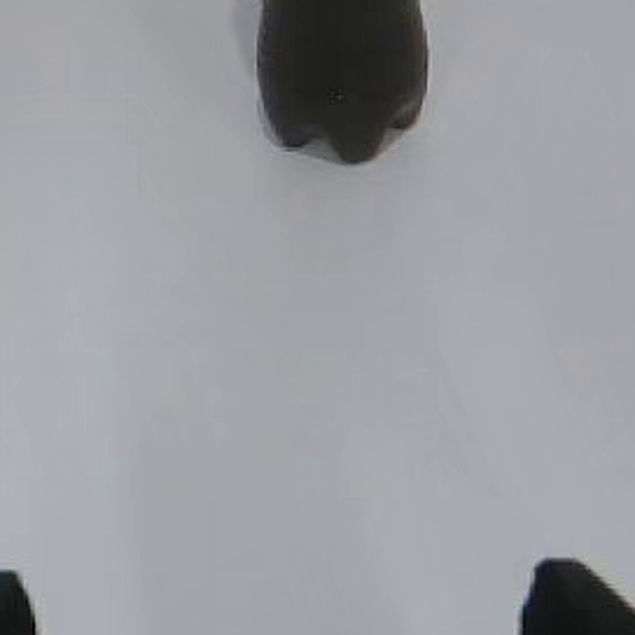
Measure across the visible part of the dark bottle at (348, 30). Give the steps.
True size ≈ 5.4 cm
Opposite edges: (258, 34), (423, 27)
Apparent size = √((423 − 258)² + (34 − 27)²) = 165 px
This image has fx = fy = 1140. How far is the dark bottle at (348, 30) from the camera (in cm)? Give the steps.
Distance = focal length × true size ÷ apparent size = 1140 × 5.4 ÷ 165 = 37.3 cm
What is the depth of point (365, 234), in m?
0.38
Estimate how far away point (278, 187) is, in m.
0.40
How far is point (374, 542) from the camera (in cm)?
31.7
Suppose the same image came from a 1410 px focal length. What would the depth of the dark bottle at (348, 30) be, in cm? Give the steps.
Distance = focal length × true size ÷ apparent size = 1410 × 5.4 ÷ 165 = 46.1 cm
